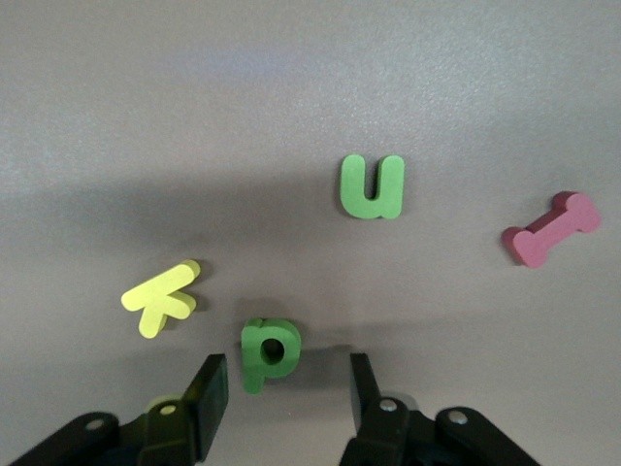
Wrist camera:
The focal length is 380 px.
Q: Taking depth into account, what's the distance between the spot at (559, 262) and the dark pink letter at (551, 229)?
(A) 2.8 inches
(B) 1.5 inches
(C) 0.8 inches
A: C
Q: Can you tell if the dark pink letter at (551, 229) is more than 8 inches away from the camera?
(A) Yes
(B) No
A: B
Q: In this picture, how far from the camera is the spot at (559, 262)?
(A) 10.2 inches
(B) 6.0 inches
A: B
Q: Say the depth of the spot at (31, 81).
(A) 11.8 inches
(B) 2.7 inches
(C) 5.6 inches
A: C
